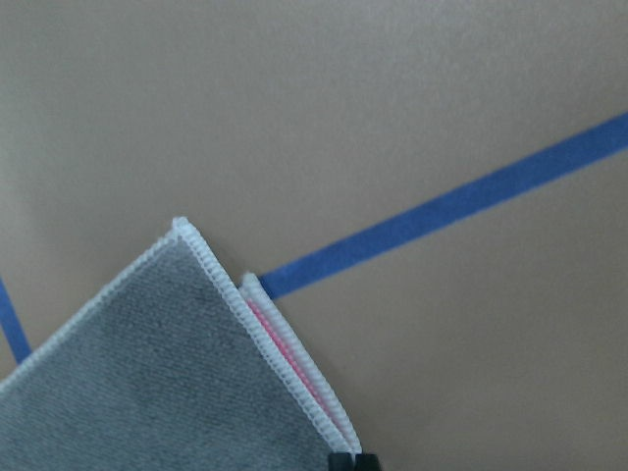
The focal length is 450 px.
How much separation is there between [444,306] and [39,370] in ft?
0.541

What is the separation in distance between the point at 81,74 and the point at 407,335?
0.534ft

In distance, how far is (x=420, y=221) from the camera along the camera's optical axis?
0.504 ft

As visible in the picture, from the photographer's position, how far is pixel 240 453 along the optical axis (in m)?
0.169

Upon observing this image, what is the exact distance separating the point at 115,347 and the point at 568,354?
0.164 m

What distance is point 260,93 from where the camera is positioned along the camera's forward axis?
16.5 cm

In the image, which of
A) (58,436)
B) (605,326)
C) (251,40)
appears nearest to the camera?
(605,326)

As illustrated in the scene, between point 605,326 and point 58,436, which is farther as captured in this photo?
point 58,436

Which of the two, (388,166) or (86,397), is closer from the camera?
(388,166)

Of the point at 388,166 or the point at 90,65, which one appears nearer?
the point at 388,166

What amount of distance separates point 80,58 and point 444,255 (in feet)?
0.529

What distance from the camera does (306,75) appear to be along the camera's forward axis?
160 millimetres

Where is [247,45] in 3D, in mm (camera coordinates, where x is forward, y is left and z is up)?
(165, 24, 69)

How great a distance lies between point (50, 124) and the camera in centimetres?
18.7

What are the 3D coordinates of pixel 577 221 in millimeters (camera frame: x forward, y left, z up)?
(142, -83, 4)

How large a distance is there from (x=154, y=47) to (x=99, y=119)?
0.120 feet

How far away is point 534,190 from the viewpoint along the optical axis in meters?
0.144

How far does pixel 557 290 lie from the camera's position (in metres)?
0.145

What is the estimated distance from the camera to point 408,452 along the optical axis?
16.0 centimetres

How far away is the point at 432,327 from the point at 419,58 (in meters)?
0.091

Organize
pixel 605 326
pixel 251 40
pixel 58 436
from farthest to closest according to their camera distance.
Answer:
pixel 58 436, pixel 251 40, pixel 605 326

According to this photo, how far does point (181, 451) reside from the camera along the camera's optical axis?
0.175m

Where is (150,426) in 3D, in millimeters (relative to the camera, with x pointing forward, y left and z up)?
(177, 64, -75)
